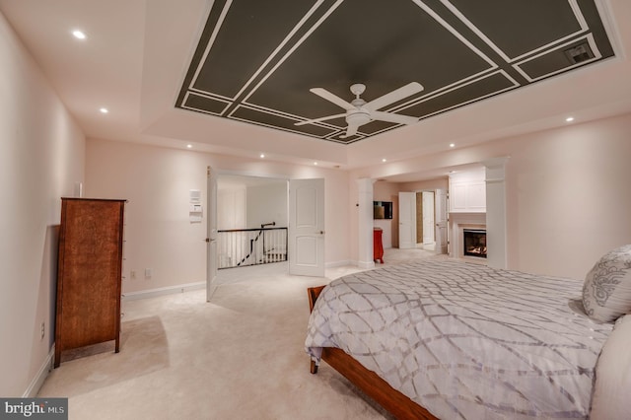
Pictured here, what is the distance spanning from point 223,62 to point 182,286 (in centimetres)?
355

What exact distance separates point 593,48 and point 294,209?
4.72m

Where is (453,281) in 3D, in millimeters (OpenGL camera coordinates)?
(1098, -570, -2127)

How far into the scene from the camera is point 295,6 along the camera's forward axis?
1856 mm

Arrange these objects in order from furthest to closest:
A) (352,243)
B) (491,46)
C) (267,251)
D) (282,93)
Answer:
(267,251) → (352,243) → (282,93) → (491,46)

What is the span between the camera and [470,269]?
256cm

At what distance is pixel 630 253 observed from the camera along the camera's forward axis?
1.40m

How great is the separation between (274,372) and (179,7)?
2712 mm

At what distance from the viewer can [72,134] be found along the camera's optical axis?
3.06 meters

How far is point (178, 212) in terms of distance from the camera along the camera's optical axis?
4.46 metres

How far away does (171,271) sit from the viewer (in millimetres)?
4363

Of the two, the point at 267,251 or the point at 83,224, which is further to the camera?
the point at 267,251

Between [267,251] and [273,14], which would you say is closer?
[273,14]

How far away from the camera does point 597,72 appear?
272 centimetres

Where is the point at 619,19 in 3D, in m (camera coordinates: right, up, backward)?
(2.30, 1.44, -2.02)

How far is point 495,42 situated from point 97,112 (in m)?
4.09

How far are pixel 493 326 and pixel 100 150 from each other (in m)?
5.00

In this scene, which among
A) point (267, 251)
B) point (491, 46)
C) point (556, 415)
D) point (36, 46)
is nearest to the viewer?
point (556, 415)

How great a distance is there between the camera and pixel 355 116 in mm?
2805

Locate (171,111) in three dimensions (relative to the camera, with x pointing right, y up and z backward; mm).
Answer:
(-1983, 1347, -3658)

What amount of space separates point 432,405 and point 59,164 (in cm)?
357

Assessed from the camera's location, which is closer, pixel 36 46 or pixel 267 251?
pixel 36 46

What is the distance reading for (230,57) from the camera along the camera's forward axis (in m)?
2.47
